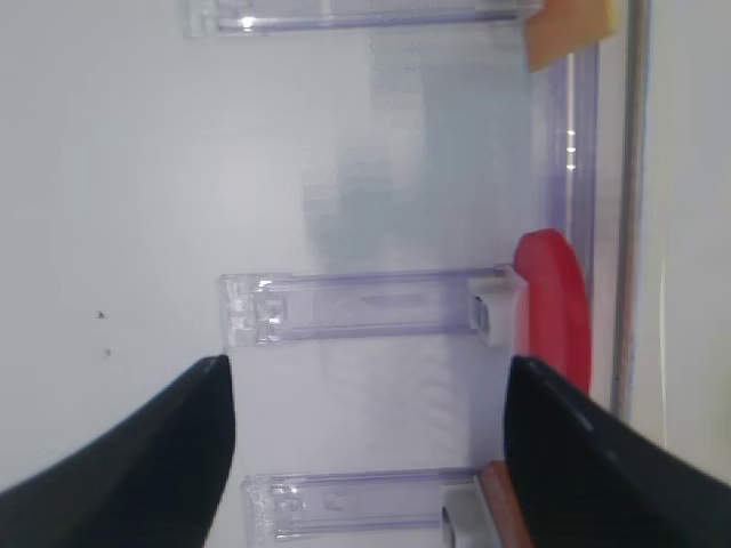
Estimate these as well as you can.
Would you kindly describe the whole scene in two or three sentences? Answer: The camera looks down on a pale, slightly shiny surface with clear plastic strips running across it. Toward the right are a yellow-orange piece at the top, a rounded red piece in the middle and a reddish-brown piece at the bottom. Two dark, blurry gripper fingers reach in from the lower corners.
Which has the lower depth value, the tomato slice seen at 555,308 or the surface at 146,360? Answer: I'd say the tomato slice seen at 555,308.
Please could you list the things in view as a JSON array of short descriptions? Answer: ["clear plastic strips", "yellow-orange piece", "rounded red piece", "reddish-brown piece", "pale surface", "dark gripper fingers"]
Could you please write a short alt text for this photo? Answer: A gripper's view of a pale surface with clear plastic holders and a few colourful pieces standing along the right side.
